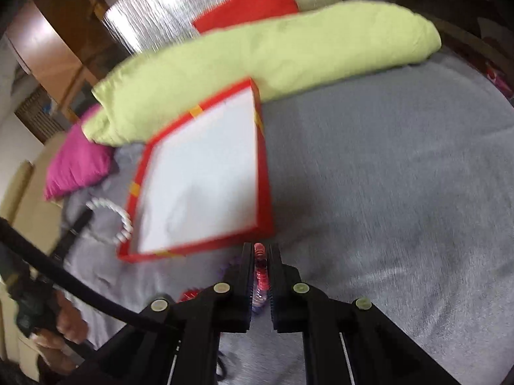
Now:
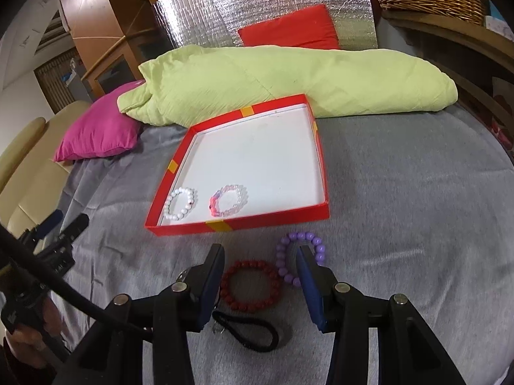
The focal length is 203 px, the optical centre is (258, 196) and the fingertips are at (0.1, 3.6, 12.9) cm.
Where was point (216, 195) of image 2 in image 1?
[171, 215]
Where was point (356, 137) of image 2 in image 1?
[315, 116]
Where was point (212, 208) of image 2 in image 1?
[168, 230]
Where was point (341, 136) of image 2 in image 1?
[296, 119]
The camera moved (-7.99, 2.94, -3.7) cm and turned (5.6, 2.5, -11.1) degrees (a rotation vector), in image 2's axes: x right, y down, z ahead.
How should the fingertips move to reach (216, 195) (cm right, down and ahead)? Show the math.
Same point in image 1: (171, 215)
Lens distortion: too large to triangulate
Depth by eye ≈ 28.9 cm
Right of the camera = (x − centre x) × depth ÷ focal length = (216 − 258) × 28.9 ÷ 203 = -6.0 cm
Down from the camera = (y − centre y) × depth ÷ focal length = (195 − 196) × 28.9 ÷ 203 = -0.1 cm
Offset = (right, down, depth) − fingertips = (-6.0, -0.1, 28.9) − (0.1, 3.6, 12.9) = (-6.1, -3.7, 16.0) cm
Between the fingers? no
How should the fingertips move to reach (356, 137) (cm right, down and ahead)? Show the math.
Same point in image 1: (315, 116)
Lens distortion: too large to triangulate
Depth by eye ≈ 29.5 cm
Right of the camera ≈ 16.1 cm
Down from the camera ≈ -9.7 cm
Offset = (right, down, depth) − fingertips = (16.1, -9.7, 29.5) − (0.1, 3.6, 12.9) = (16.0, -13.3, 16.6) cm
Between the fingers? no
